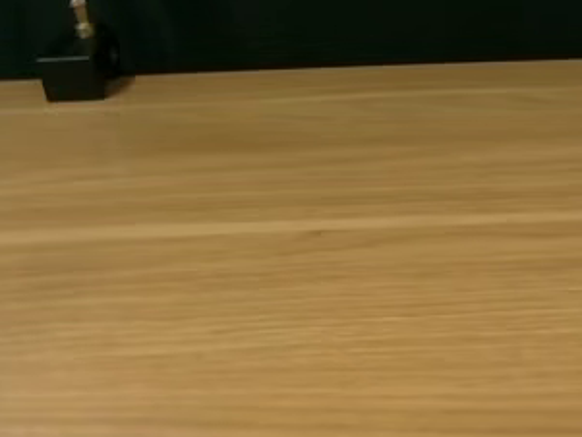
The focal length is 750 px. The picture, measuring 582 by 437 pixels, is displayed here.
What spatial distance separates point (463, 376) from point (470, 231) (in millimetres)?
112

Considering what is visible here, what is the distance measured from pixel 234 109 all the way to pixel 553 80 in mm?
244

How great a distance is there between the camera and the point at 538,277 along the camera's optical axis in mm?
363

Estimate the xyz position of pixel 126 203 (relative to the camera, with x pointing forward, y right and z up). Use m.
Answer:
(0.460, -0.096, 0.008)

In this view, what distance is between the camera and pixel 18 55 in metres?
0.75

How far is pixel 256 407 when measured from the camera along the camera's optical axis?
310 millimetres

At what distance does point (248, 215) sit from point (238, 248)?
3.4cm

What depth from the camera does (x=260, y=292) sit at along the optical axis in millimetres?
375

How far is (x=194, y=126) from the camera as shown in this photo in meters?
0.54

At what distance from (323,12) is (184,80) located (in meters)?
0.17

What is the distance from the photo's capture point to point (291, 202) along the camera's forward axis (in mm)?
446

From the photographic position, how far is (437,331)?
0.34 metres

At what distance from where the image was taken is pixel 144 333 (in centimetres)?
35.7

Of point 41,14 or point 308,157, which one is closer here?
point 308,157

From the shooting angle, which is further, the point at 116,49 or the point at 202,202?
the point at 116,49

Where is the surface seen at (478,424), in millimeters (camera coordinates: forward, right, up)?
(288, 74, -81)

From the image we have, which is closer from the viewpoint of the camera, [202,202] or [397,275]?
[397,275]

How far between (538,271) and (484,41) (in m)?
0.39

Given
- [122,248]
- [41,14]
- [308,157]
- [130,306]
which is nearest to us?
[130,306]

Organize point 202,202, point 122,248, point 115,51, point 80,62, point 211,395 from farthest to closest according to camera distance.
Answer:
point 115,51 > point 80,62 > point 202,202 > point 122,248 > point 211,395

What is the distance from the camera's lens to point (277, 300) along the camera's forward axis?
367mm

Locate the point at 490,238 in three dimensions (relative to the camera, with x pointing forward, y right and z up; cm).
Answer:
(39.6, 10.7, -1.1)

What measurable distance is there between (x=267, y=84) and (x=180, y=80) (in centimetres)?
7.3
